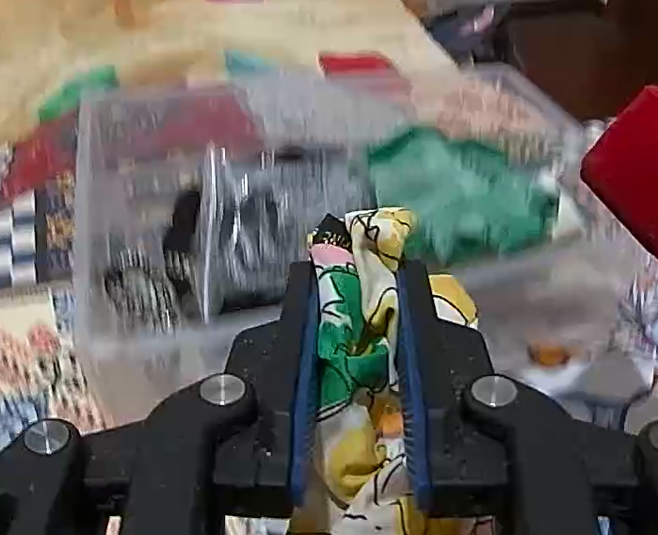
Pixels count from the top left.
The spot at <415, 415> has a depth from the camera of 8.7 centimeters.
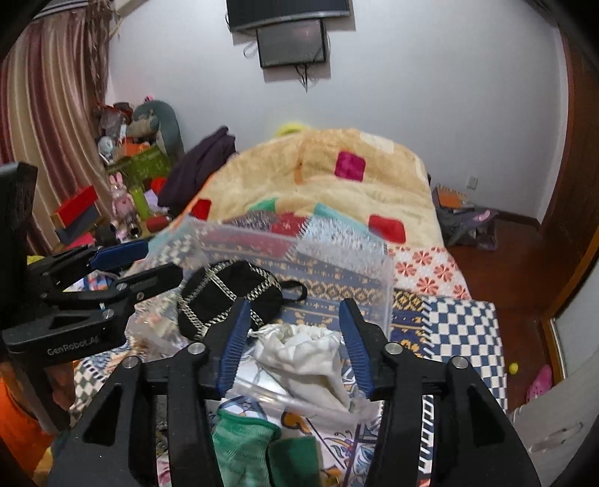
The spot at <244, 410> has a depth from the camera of 17.3 centimeters.
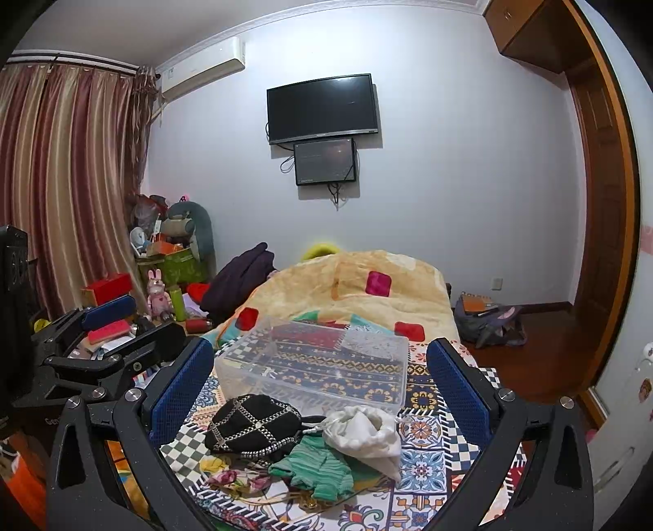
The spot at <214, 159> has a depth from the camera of 173.2 centimeters.
